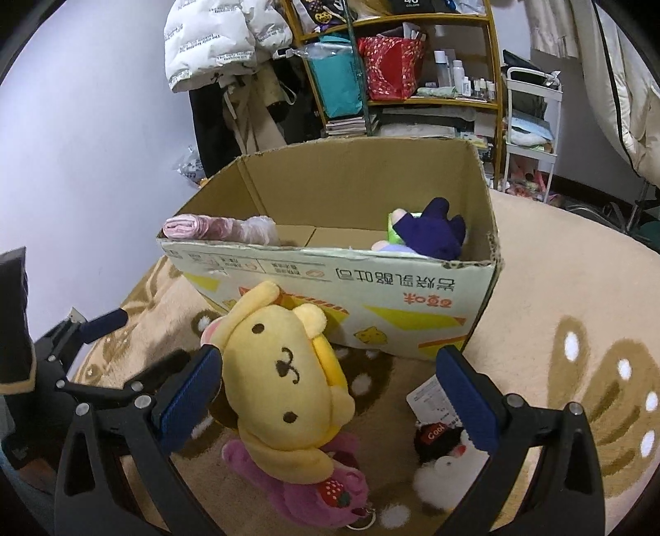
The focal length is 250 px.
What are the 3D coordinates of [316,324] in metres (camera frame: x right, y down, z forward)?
(-0.007, 0.028, 0.139)

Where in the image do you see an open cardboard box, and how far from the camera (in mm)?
(330, 280), 131 mm

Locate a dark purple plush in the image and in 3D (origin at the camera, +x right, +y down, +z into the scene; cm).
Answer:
(437, 231), at (7.1, -2.8, 15.7)

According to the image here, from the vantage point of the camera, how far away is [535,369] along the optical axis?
14.1 cm

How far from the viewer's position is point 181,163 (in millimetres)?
938

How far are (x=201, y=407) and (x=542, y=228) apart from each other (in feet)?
1.191

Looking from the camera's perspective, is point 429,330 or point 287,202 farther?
point 287,202

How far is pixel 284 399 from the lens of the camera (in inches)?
4.28

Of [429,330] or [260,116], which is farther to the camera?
[260,116]

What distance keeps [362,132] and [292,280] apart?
0.897 meters

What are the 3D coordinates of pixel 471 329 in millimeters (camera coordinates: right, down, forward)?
(81, 32, 127)

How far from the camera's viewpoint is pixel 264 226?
222 mm

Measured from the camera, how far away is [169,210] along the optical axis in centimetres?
102.2

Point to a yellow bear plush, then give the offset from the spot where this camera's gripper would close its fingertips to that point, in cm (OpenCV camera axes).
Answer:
(284,379), offset (-2.2, 1.4, -1.7)

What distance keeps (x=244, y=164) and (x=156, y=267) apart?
0.956 ft

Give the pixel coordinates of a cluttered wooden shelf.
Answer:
[411,82]

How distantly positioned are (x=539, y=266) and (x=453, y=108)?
800 mm

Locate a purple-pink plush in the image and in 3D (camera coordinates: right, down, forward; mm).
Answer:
(296, 486), at (-18, 117, 103)

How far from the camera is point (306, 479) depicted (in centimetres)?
9.7

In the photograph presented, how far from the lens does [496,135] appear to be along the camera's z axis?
0.668 m

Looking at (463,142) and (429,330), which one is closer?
(429,330)

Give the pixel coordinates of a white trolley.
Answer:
(532, 123)

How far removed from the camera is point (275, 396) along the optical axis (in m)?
0.109
